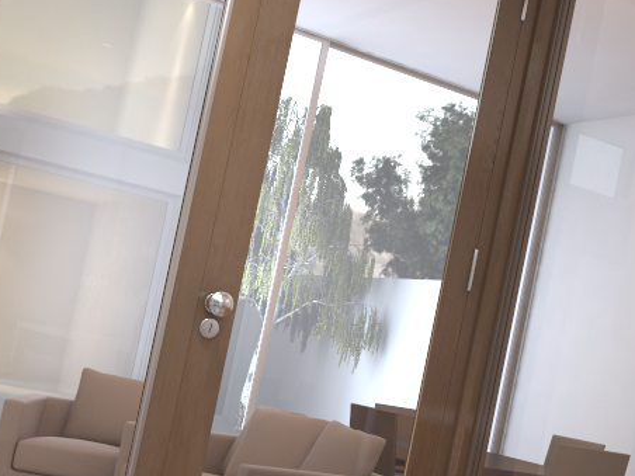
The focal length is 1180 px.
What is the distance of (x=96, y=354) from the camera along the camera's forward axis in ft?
11.4

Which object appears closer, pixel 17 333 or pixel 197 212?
pixel 17 333

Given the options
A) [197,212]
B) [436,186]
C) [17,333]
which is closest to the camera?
[17,333]

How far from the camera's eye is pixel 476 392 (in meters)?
3.99

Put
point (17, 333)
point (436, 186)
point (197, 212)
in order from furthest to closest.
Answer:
point (436, 186)
point (197, 212)
point (17, 333)

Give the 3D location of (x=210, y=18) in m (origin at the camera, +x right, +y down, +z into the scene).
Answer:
(-0.31, -0.64, 3.62)

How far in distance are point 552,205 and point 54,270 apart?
5.21ft

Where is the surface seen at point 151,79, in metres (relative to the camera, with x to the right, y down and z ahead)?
(-0.47, -0.45, 3.54)

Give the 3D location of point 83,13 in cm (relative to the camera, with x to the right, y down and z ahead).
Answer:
(-64, -61, 346)

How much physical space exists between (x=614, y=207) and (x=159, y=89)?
4.63 feet

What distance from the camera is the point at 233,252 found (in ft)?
11.9

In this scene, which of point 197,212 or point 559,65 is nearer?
point 197,212

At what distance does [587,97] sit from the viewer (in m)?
3.87

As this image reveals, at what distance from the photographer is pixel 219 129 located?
362cm

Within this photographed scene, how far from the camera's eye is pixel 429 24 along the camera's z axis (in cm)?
396

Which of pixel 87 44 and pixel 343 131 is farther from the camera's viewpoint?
pixel 343 131

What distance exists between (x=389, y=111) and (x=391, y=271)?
519 mm

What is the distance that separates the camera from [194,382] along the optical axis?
11.7ft

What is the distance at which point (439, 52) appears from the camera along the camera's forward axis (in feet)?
13.0

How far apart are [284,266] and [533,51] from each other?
1.18m

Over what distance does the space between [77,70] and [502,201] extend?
1461 mm

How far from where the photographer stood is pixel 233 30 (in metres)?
3.64

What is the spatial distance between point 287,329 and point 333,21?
0.97 meters
